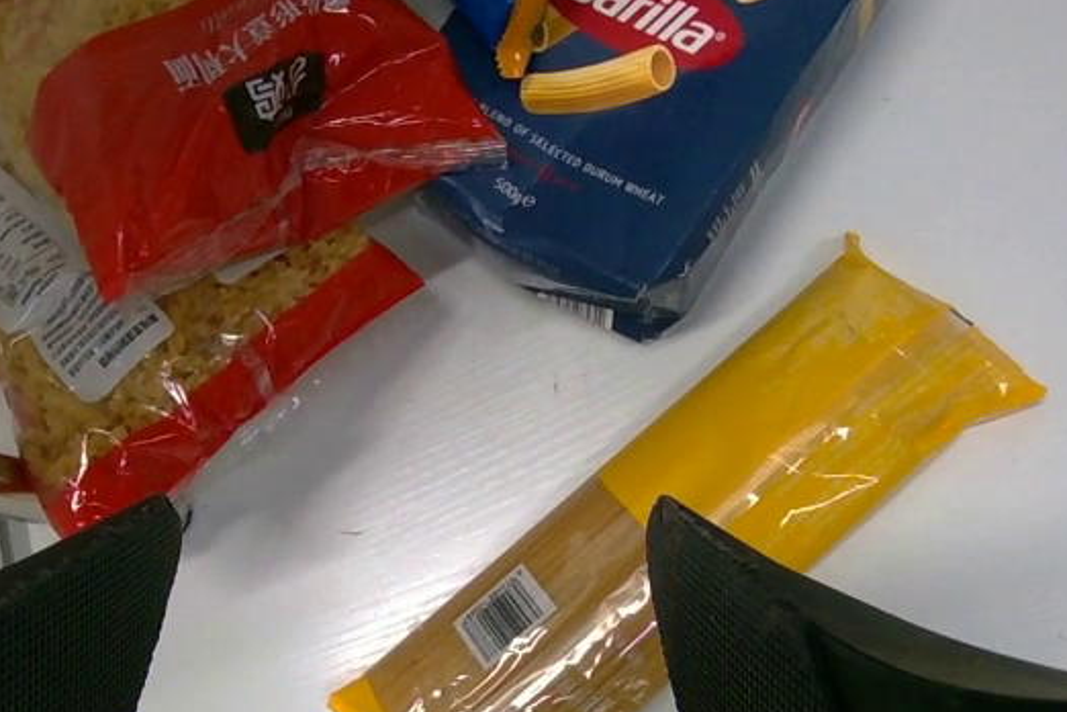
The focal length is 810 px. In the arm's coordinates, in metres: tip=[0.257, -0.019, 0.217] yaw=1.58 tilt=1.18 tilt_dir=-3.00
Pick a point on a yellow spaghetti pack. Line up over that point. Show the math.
Yellow spaghetti pack: pixel (514, 684)
Where the gripper would land: (558, 583)
Gap right in the picture ≈ -0.018 m
Gap up in the picture ≈ -0.039 m
Picture right, in the arm's axes = (cos(yaw), sin(yaw)) = (cos(1.58), sin(1.58)) = (-0.009, 1.000)
Picture up, in the arm's axes = (-sin(yaw), cos(yaw)) = (-1.000, -0.009)
Move = gap right × picture right + gap up × picture up = -0.018 × (-0.009, 1.000) + (-0.039) × (-1.000, -0.009) = (0.039, -0.018) m
Target = tip + move = (0.257, -0.019) + (0.039, -0.018) = (0.296, -0.037) m
Distance to move = √(0.039² + (-0.018)²) = 0.043 m
Already lined up (within 0.02 m)? 0.043 ≥ 0.02, so no
